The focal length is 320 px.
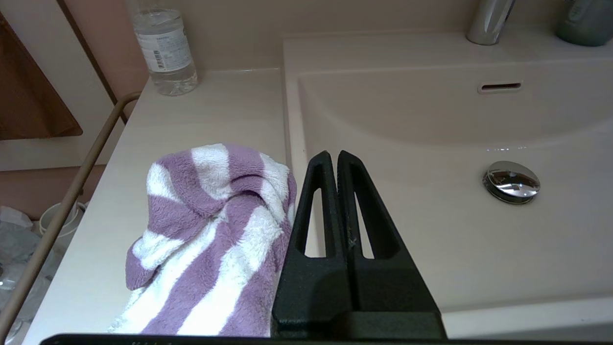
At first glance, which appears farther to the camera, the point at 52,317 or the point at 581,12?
the point at 581,12

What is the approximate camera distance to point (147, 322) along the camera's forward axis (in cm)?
20.5

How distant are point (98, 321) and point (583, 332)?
1.119 ft

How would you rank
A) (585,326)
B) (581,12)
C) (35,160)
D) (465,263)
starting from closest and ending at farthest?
(585,326) → (465,263) → (581,12) → (35,160)

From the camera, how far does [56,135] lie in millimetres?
565

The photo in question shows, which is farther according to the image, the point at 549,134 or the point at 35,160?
the point at 35,160

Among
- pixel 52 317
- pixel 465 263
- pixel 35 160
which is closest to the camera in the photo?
pixel 52 317

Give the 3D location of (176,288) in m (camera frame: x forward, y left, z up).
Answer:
(0.216, 0.090, -0.079)

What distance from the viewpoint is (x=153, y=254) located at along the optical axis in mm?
222

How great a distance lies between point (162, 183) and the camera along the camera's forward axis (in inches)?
9.44

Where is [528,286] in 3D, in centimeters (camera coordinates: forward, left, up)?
(32.5, -22.9, -11.8)

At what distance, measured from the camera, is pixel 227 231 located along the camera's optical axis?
0.785 ft

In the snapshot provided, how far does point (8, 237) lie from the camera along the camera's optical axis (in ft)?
1.77

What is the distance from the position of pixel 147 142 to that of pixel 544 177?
0.53m

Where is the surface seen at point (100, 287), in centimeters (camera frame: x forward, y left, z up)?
(27.4, 18.1, -10.1)

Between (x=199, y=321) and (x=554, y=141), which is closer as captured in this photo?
(x=199, y=321)

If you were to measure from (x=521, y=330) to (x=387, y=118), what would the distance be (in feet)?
1.11

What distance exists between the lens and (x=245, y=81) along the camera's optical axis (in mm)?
509

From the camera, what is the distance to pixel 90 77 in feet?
1.68

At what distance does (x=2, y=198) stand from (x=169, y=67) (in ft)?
1.92

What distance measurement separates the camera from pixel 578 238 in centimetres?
36.3

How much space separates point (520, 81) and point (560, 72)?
5.8 cm

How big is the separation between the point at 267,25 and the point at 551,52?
1.391 feet
